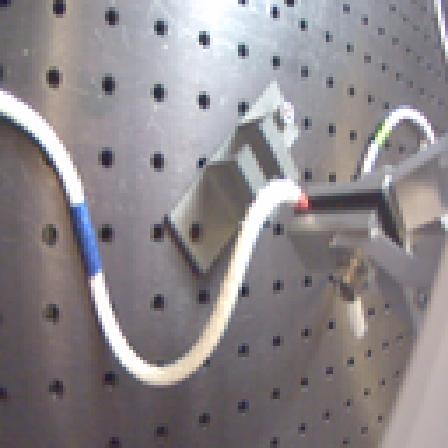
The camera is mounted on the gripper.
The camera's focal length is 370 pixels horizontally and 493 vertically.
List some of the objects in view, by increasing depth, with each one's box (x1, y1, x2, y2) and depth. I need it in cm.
- metal pegboard: [0, 0, 448, 448]; 15.6 cm
- gray metal bracket: [168, 84, 298, 273]; 17.4 cm
- white cable: [360, 105, 438, 175]; 27.7 cm

